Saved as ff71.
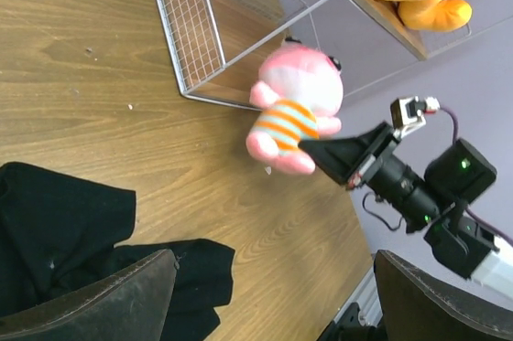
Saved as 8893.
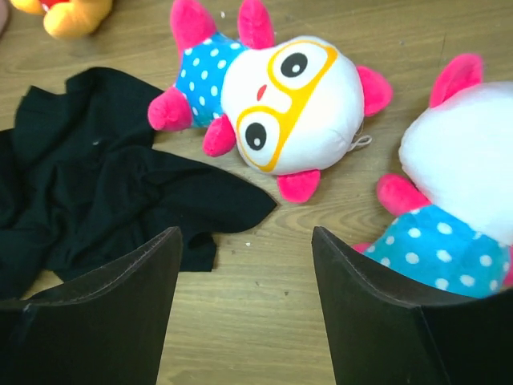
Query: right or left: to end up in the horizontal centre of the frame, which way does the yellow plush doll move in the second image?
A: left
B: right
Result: B
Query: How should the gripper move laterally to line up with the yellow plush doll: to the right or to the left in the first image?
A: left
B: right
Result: B
